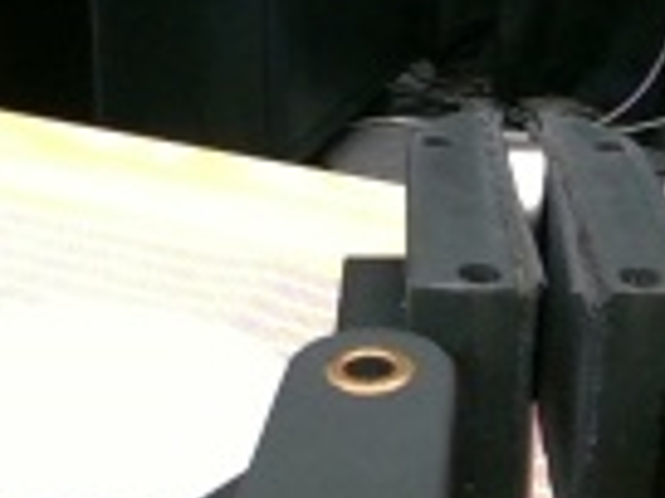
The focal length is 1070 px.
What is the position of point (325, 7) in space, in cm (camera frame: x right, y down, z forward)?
(-1.0, -40.3, 174.1)

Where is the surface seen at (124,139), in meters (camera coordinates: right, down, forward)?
(-0.107, -0.058, 0.560)

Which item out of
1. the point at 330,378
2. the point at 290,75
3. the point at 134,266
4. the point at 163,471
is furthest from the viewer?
the point at 290,75

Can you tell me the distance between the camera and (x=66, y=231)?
1.567 ft

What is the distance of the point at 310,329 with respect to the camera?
1.338 ft

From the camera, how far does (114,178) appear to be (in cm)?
52.3

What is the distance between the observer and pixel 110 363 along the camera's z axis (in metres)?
0.377

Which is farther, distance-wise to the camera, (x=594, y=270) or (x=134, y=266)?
(x=134, y=266)

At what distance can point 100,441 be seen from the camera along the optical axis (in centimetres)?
35.2

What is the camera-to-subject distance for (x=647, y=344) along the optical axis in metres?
0.075

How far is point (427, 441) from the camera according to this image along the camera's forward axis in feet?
0.212

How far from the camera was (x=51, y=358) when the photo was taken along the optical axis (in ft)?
1.244

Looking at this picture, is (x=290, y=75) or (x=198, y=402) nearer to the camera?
(x=198, y=402)

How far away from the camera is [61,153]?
0.546 m

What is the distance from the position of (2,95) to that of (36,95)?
5.8 cm

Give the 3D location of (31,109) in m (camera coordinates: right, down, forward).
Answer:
(-0.453, -0.216, 1.648)

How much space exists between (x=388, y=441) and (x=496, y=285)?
0.059 feet

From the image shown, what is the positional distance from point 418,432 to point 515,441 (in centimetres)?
1.8

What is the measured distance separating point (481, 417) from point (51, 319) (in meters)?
0.329

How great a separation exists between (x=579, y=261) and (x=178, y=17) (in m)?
1.594

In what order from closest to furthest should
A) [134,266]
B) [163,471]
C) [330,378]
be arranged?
[330,378]
[163,471]
[134,266]

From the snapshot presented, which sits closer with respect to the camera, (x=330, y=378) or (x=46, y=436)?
(x=330, y=378)

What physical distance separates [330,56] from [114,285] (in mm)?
1408
